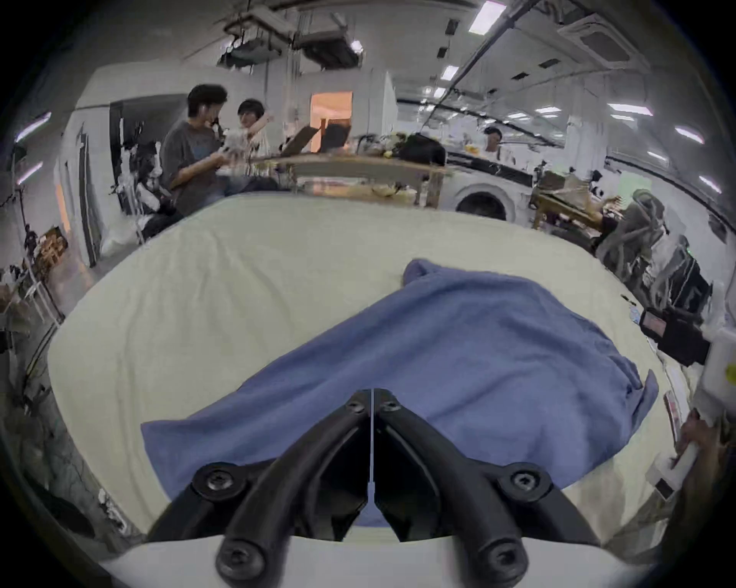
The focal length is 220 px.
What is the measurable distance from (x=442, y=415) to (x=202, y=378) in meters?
0.27

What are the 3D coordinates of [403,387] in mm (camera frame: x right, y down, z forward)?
(37, 98, 214)

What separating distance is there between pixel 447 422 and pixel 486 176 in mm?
1291

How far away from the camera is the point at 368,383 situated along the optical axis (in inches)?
8.53

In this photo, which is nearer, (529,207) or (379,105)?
(529,207)

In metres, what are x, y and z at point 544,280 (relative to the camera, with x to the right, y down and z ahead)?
(0.457, -0.038, 0.448)

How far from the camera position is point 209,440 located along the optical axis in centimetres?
14.5

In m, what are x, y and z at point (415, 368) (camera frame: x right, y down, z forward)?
(0.054, 0.084, 0.236)

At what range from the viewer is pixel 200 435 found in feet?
0.48

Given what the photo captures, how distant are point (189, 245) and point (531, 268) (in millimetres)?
929

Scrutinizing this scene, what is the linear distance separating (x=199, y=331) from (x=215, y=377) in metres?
0.09

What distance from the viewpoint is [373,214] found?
69.8cm

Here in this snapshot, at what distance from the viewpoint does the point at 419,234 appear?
57.9 cm

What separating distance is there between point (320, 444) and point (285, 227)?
0.58m

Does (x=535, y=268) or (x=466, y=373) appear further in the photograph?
(x=535, y=268)

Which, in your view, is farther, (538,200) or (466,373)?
(538,200)

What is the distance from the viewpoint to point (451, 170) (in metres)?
1.03

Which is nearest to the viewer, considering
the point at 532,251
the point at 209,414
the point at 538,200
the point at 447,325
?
the point at 209,414

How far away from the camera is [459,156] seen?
3.234 feet

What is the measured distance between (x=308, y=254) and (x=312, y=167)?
869 mm

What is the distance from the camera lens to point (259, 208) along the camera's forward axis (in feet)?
2.29

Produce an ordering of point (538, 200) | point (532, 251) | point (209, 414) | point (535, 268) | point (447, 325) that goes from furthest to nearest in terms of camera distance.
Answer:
1. point (538, 200)
2. point (532, 251)
3. point (535, 268)
4. point (447, 325)
5. point (209, 414)

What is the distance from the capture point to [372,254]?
1.502 feet
